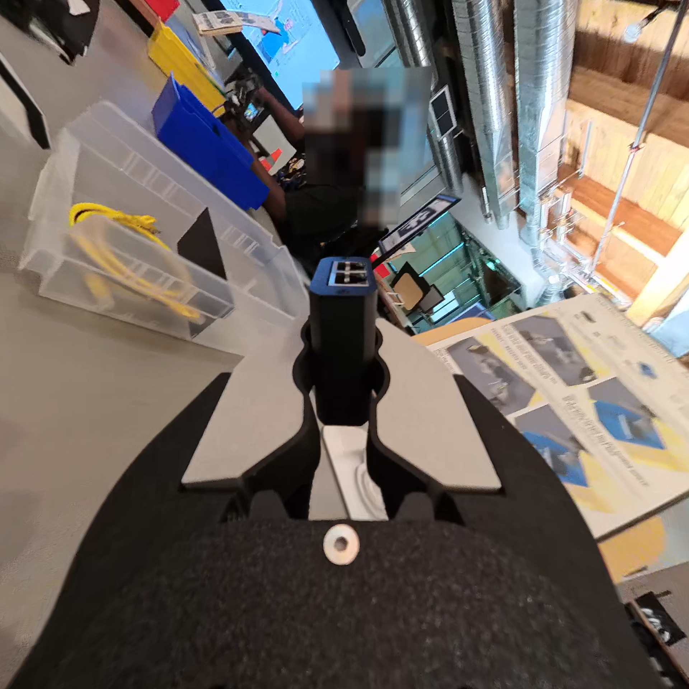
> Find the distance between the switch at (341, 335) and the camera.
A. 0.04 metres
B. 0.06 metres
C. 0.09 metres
C
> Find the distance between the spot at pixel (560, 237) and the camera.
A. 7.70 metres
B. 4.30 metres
B
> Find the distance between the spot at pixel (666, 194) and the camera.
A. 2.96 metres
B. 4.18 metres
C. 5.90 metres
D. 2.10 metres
A
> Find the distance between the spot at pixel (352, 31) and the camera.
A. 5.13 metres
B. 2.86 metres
B
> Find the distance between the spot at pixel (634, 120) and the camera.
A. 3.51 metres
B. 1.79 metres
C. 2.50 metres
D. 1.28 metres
C
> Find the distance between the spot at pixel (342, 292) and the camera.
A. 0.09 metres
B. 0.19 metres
A
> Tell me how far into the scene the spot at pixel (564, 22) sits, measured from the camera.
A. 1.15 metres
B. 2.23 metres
B
